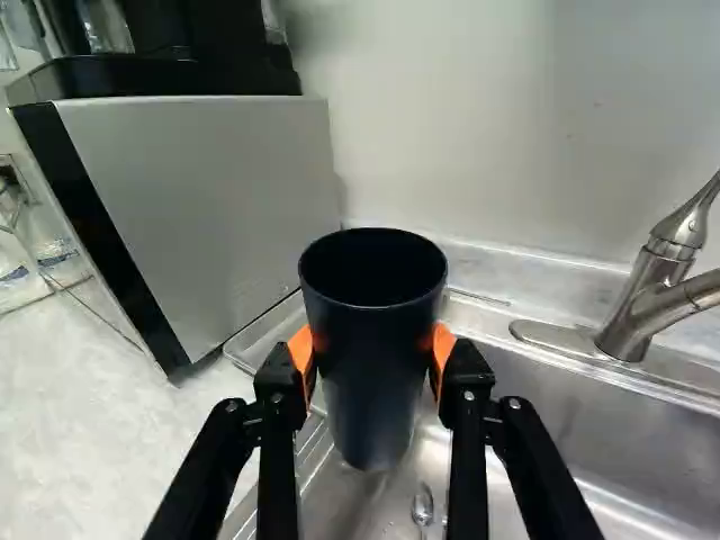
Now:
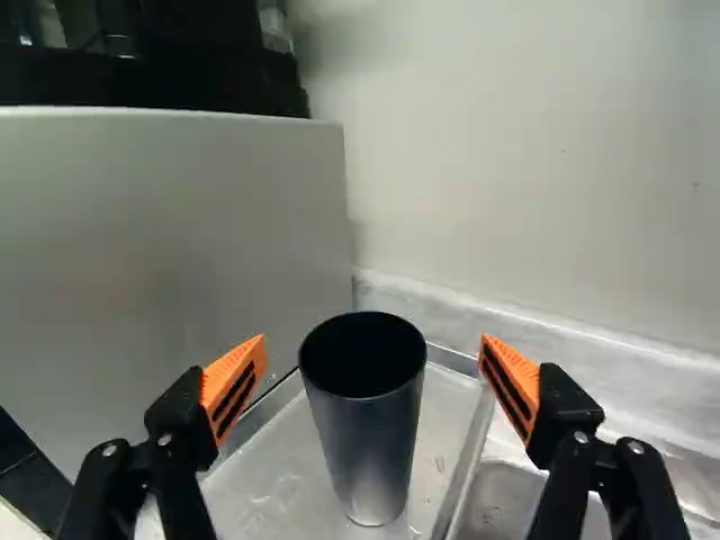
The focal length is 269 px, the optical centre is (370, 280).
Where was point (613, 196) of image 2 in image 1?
[518, 148]
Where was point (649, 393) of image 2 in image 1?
[547, 288]
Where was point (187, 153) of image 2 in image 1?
[228, 124]
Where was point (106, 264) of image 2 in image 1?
[190, 193]
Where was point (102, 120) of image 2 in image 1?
[185, 104]
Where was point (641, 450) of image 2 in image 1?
on the gripper
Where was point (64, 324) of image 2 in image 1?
[171, 227]
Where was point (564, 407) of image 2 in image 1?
on the gripper
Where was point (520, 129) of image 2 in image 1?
[456, 100]
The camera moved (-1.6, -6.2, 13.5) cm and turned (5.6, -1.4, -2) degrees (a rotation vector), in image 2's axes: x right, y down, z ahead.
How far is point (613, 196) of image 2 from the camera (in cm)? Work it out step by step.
In image 1: (518, 148)
Lens distortion: small
With the camera's turn undone = (518, 148) rotated by (-5.6, 1.4, 2) degrees = (524, 183)
Disparity in x = 524 - 613 = -89 px
Pixels from centre = 524 - 370 = 154 px
Depth = (focal length × move right - pixels from centre × move ahead) / disparity = (269 × (-1.6) - 154 × 13.5) / (-89) = (-430.4 - 2079) / (-89) = -2509.4 / (-89) = 28.2 cm
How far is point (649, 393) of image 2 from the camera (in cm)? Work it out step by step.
In image 1: (547, 288)
Lens distortion: too large to triangulate
Depth ≈ 29.8 cm
